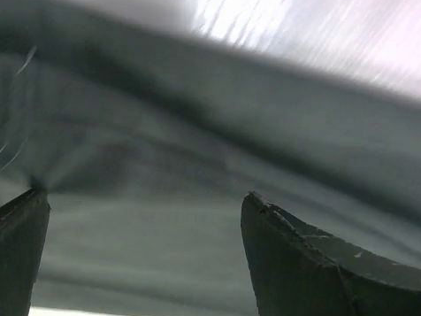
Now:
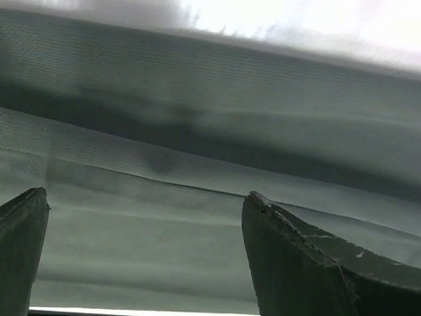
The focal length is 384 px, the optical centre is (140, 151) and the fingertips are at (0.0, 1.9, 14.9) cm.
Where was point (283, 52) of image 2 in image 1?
[285, 67]
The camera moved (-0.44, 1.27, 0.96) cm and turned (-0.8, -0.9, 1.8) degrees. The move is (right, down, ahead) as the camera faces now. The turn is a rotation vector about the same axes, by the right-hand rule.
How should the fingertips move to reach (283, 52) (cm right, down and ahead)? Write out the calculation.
Same point in image 1: (285, 67)
Lens distortion: small
With the camera's turn undone = (285, 67) rotated by (0.8, 0.9, -1.8) degrees = (290, 56)
Disparity in x = 290 - 283 = 7 px, too small to triangulate
Depth by eye ≈ 15.7 cm
Right of the camera = (x - centre x) × depth / focal length = (283 - 140) × 15.7 / 384 = 5.8 cm
Down from the camera = (y - centre y) × depth / focal length = (52 - 151) × 15.7 / 384 = -4.0 cm
Offset = (right, down, depth) - fingertips = (5.8, -4.0, 15.7) - (0.0, 1.9, 14.9) = (5.8, -5.9, 0.8) cm
Would the fingertips close on that exact spot? no
